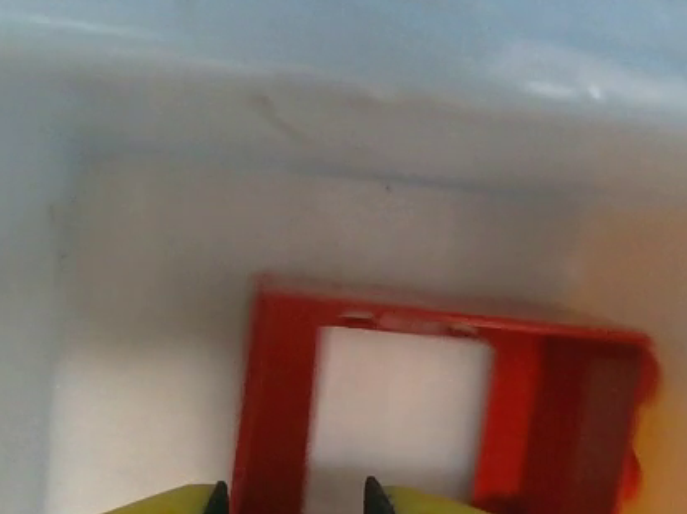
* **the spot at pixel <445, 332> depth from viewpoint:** 125mm.
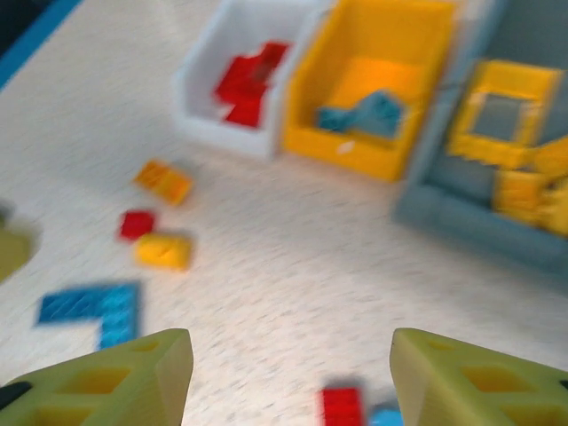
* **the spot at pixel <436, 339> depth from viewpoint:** 81mm.
